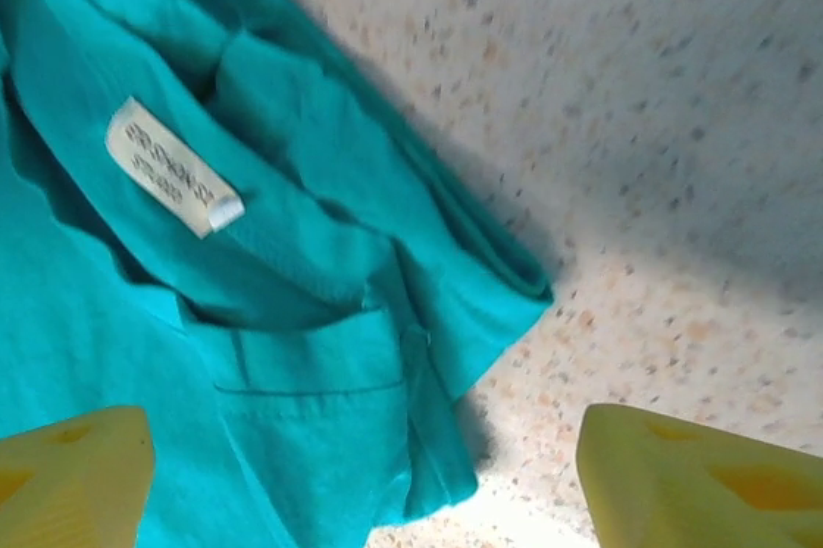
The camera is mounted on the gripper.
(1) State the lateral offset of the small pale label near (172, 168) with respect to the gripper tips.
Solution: Left by 2.0 in.
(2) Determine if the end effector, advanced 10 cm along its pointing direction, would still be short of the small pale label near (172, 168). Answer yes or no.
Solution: No.
